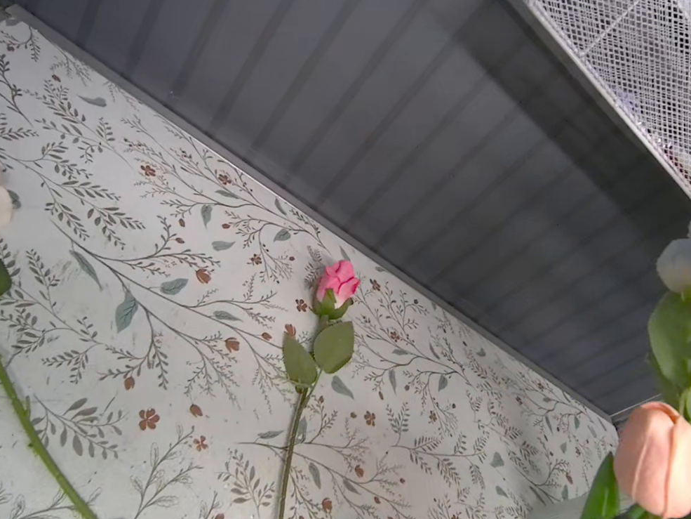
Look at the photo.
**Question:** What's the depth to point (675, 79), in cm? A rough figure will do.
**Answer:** I'd say 47cm.

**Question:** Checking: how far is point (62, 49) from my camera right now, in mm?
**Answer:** Approximately 539mm.

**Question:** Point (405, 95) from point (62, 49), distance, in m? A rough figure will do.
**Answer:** It comes to 0.39m.

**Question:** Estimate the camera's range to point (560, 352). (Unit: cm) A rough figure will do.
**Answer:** About 84cm.

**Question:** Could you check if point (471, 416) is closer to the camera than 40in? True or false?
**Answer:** True.

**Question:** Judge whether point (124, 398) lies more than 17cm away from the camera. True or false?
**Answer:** True.

